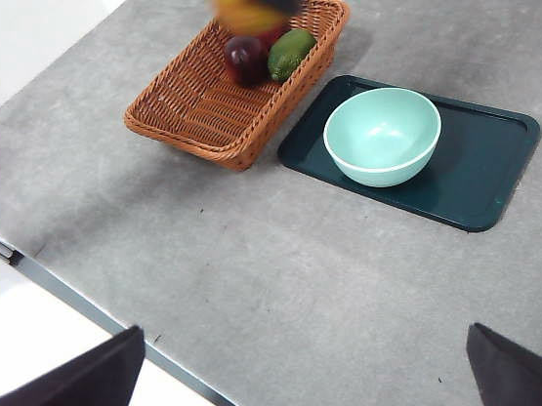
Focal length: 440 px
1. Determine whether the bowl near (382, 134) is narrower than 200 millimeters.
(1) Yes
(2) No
(1)
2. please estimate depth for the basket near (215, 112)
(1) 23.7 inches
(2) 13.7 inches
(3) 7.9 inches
(1)
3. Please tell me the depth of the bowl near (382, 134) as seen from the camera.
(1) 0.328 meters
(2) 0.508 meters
(2)
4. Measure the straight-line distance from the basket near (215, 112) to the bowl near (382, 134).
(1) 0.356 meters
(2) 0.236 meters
(2)
